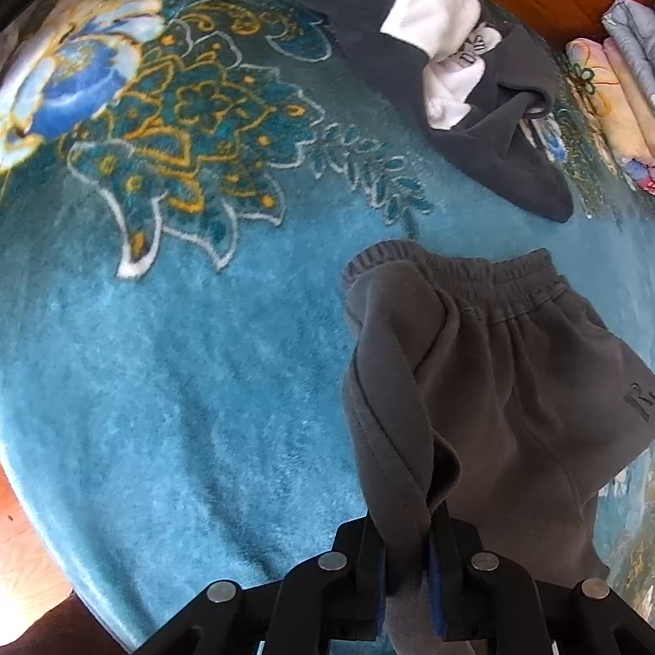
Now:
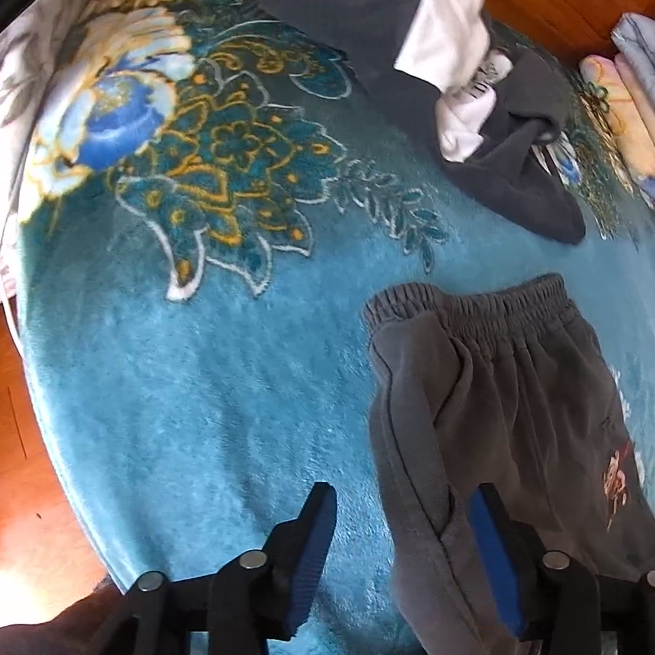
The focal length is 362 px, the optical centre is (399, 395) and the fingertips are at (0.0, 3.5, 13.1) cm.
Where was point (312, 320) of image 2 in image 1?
[284, 297]
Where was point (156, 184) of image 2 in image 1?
[112, 149]
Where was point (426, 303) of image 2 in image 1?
[406, 255]
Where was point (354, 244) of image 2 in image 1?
[331, 213]
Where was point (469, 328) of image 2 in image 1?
[457, 287]
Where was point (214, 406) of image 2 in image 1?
[172, 399]
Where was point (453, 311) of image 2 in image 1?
[439, 268]
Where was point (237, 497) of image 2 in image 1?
[203, 504]
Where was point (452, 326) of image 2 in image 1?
[438, 280]
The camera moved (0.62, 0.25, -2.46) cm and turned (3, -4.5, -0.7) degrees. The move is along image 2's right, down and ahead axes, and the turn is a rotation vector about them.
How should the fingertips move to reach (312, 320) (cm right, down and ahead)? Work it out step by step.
In image 1: (284, 297)
Lens distortion: small
With the camera's turn undone = (284, 297) rotated by (-3, 4.5, 0.7) degrees = (317, 318)
Disparity in x = 317 - 312 = 5 px, too small to triangulate
Estimated depth ≈ 20.2 cm
Right of the camera ≈ -5.0 cm
Down from the camera ≈ -4.3 cm
Offset = (right, down, depth) - fingertips = (-5.0, -4.3, 20.2) - (0.0, 3.5, 13.1) = (-5.0, -7.8, 7.1) cm
Between the fingers? no
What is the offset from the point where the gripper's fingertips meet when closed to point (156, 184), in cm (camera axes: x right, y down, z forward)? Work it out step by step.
In image 1: (112, 149)
Lens distortion: too large to triangulate
Estimated depth ≈ 14.5 cm
Right of the camera ≈ -13.8 cm
Down from the camera ≈ -12.0 cm
Offset = (right, down, depth) - fingertips = (-13.8, -12.0, 14.5) - (0.0, 3.5, 13.1) = (-13.8, -15.5, 1.4) cm
Between the fingers? no
